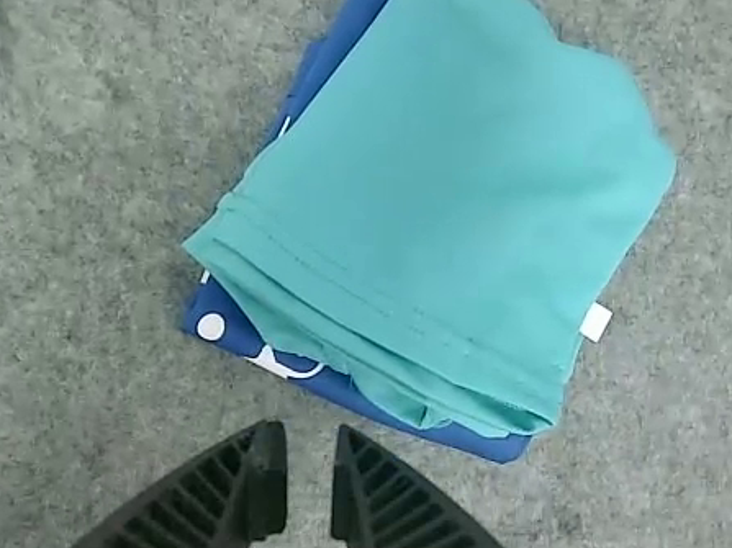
**Question:** How broad is the teal shirt near (452, 179), in metres?
**Answer:** 0.142

**Question:** Give the 3D distance separating the teal shirt near (452, 179) and the blue shirt near (241, 316). [metres]
**Answer:** 0.094

